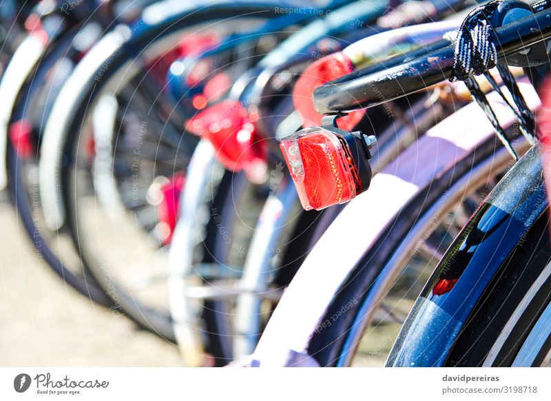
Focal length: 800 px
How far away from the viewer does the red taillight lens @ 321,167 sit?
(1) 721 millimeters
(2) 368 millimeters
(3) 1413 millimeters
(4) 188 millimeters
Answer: 1
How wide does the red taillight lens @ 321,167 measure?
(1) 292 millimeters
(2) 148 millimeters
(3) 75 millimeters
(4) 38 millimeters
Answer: 3
